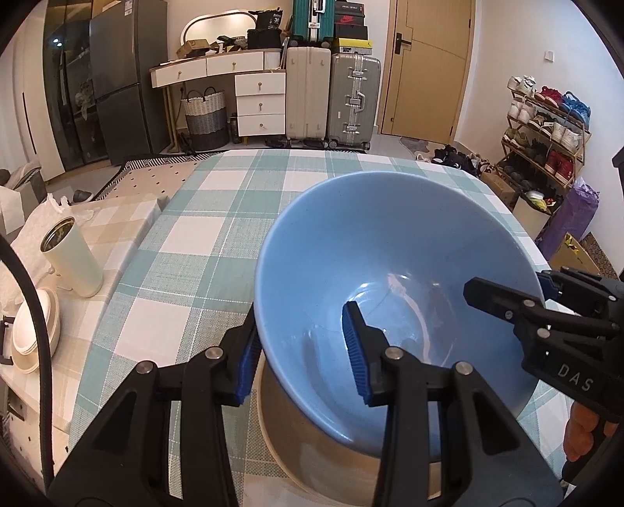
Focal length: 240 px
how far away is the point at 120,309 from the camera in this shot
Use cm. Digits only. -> 24.3
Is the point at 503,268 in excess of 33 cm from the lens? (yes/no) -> No.
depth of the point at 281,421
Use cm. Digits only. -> 15.4
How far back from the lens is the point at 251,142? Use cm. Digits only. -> 222.4
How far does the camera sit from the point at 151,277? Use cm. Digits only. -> 29.1
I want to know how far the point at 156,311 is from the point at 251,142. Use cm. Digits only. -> 228.1
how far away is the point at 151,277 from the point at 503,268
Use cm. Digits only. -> 41.8
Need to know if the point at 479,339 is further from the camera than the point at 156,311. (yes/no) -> No.
